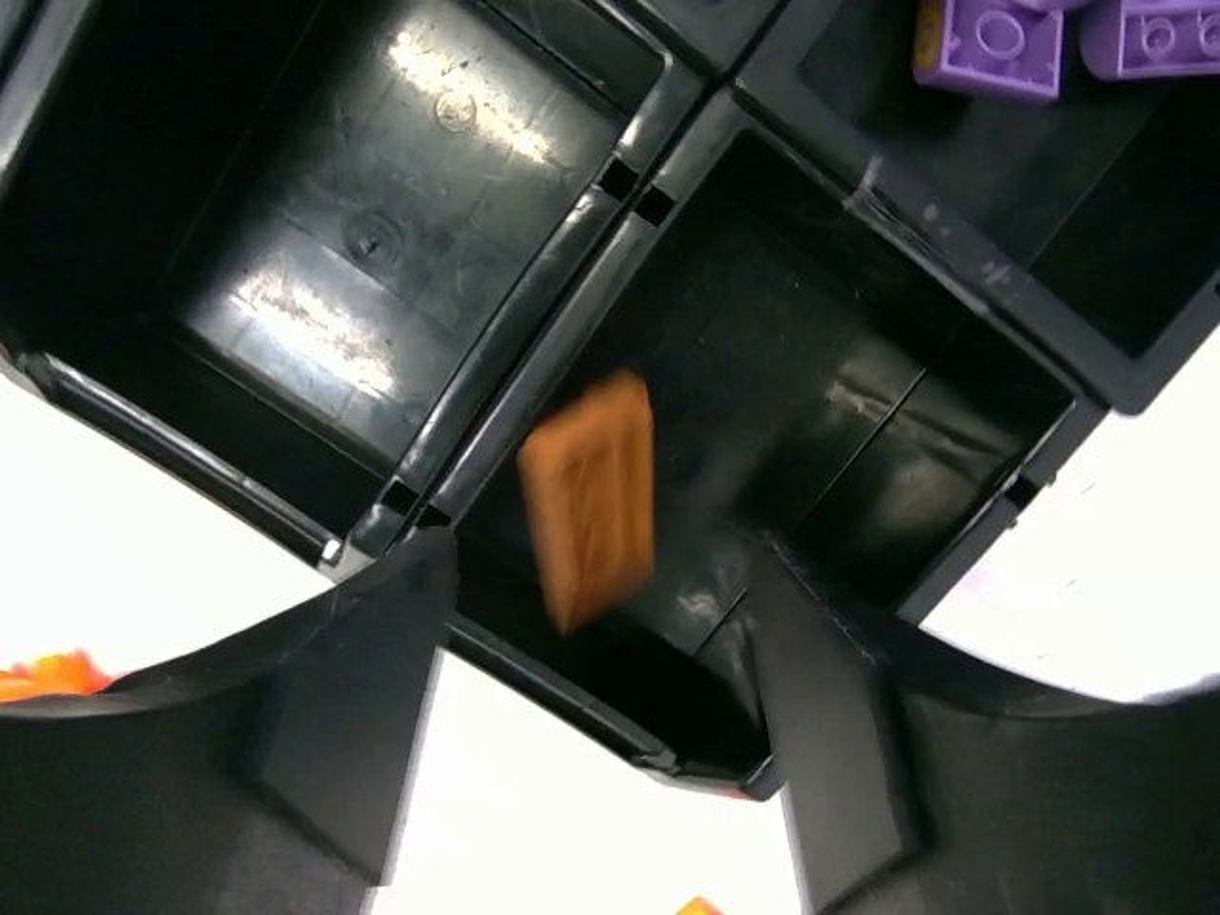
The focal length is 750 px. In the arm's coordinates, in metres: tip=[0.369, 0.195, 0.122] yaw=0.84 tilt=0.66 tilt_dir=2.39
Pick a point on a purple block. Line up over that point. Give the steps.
Purple block: at (976, 46)
Spot straight below the gripper: (603, 492)
Gap right in the image ~ 0.097 m
Gap up in the image ~ 0.111 m
Image right, in the arm's axes = (cos(yaw), sin(yaw)) = (cos(0.84), sin(0.84)) = (0.667, 0.745)
Image up, in the arm's axes = (-sin(yaw), cos(yaw)) = (-0.745, 0.667)
Move = gap right * image right + gap up * image up = 0.097 * (0.667, 0.745) + 0.111 * (-0.745, 0.667) = (-0.018, 0.146) m
Goal = tip + move = (0.369, 0.195) + (-0.018, 0.146) = (0.351, 0.341) m
Distance to move = sqrt((-0.018)**2 + 0.146**2) = 0.147 m
Lined up before moving (within 0.02 m)? 0.147 >= 0.02, so no
